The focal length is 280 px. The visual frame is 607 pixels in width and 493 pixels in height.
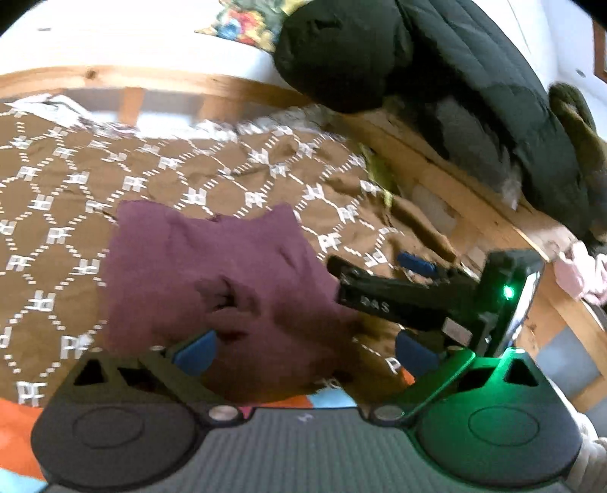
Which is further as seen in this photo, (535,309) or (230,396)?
(535,309)

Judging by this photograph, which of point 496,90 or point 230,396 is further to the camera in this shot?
point 496,90

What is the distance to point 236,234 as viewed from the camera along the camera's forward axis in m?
0.37

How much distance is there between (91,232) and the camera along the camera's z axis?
0.937ft

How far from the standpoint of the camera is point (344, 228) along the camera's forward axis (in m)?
0.45

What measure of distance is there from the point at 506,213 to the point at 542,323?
0.22 metres

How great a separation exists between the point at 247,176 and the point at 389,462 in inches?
18.65

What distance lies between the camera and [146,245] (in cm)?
30.2

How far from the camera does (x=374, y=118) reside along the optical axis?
63.6 centimetres

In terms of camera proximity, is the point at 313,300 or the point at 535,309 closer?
the point at 313,300

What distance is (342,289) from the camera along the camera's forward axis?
235mm

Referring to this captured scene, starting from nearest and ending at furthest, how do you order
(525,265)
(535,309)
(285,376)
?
(525,265), (285,376), (535,309)

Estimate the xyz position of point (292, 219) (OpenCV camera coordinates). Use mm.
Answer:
(-19, -62, 396)

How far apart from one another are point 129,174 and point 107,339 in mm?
259

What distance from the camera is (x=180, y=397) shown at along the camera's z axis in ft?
0.21

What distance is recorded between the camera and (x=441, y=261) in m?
0.45

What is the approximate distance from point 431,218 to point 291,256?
1.200 ft

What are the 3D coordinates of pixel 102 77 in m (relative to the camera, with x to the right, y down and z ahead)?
(-0.417, -0.378, 0.362)

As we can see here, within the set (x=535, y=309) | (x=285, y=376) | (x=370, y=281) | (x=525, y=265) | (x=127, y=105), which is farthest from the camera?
(x=127, y=105)

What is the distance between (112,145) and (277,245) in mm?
351

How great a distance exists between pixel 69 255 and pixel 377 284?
0.35m

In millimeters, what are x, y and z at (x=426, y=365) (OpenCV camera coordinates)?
(51, 43, 105)

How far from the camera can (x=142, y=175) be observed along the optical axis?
1.170 feet
